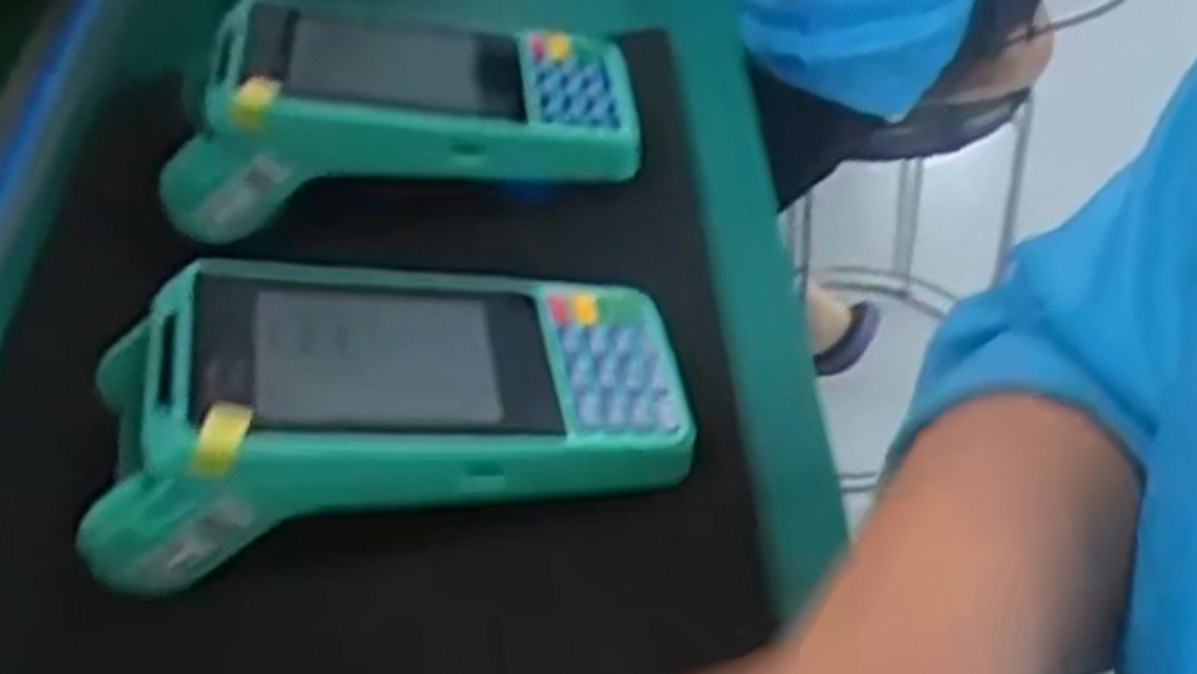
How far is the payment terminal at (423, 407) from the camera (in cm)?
34.9
